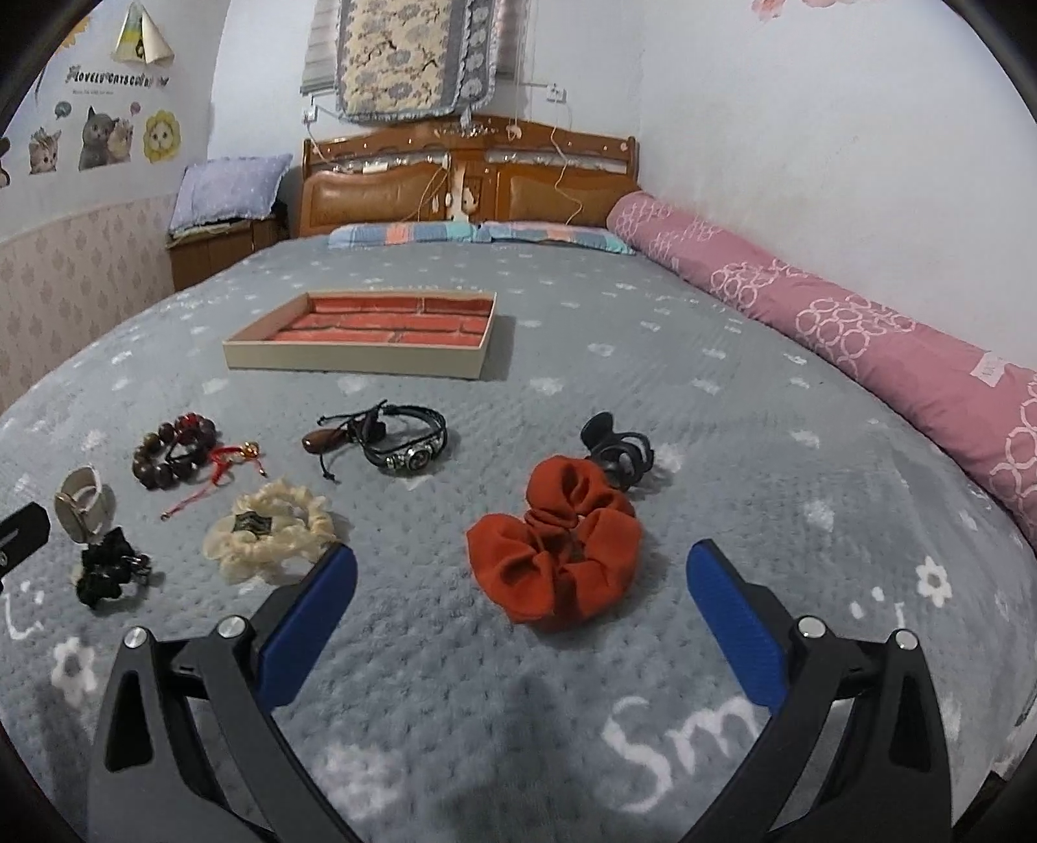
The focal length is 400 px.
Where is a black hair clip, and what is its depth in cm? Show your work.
Location: (610, 454)
Edges: (591, 417), (642, 477)
Size in pixels = sqrt((642 - 591)**2 + (477 - 417)**2) = 79 px
Physical size ~ 5.5 cm
Depth = focal length * physical size / size in pixels = 400 * 5.5 / 79 = 27.8 cm
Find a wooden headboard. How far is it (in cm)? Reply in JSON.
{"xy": [498, 168], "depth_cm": 171.8}
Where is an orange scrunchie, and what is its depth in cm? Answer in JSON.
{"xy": [556, 569], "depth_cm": 17.8}
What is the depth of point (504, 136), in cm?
167.8
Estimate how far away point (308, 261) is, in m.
1.09
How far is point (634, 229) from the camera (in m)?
1.52
